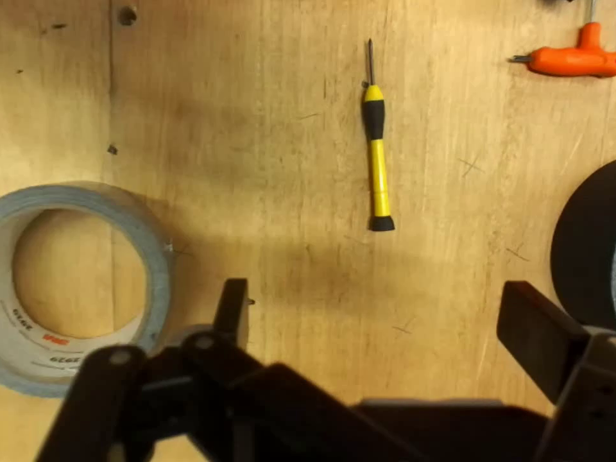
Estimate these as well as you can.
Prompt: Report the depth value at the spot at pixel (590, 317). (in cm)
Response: 30.6 centimeters

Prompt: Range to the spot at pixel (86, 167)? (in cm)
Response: 24.8 centimeters

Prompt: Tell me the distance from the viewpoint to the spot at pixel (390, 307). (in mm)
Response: 301 millimeters

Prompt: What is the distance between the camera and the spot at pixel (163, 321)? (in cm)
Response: 22.0 centimeters

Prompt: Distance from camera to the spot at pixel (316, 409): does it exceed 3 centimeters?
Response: Yes

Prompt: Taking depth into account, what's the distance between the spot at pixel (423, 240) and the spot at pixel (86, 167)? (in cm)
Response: 20.2 centimeters

